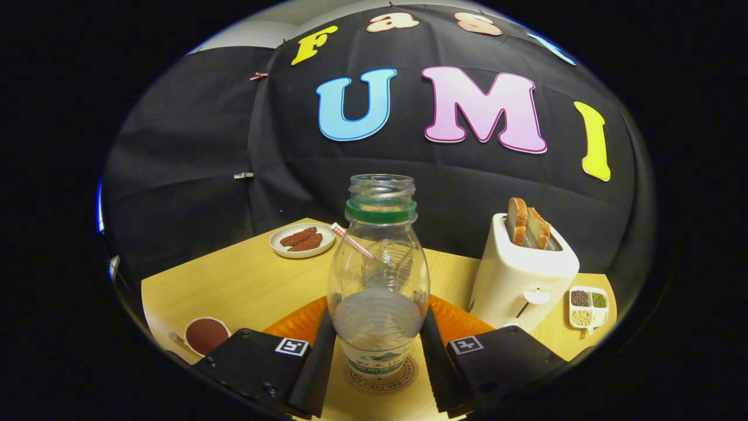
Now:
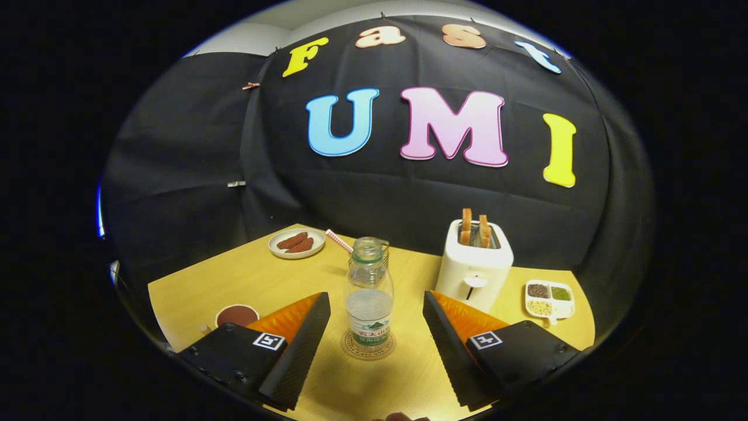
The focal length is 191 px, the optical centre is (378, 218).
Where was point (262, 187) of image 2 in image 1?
[270, 179]
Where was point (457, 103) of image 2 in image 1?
[486, 83]
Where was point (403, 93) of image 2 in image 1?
[424, 72]
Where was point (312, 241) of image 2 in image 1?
[321, 238]
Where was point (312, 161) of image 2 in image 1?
[324, 148]
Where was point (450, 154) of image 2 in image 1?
[483, 137]
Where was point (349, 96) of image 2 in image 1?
[363, 77]
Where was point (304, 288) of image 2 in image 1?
[304, 293]
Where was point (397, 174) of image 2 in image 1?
[421, 160]
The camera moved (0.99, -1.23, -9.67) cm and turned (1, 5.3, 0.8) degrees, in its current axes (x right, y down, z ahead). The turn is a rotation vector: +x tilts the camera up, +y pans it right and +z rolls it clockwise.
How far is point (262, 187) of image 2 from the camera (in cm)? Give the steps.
Match in image 1: (270, 179)
Lens distortion: too large to triangulate
Depth by eye ≈ 85.7 cm
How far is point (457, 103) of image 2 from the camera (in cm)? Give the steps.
Match in image 1: (486, 83)
Lens distortion: too large to triangulate
Depth by eye ≈ 45.0 cm
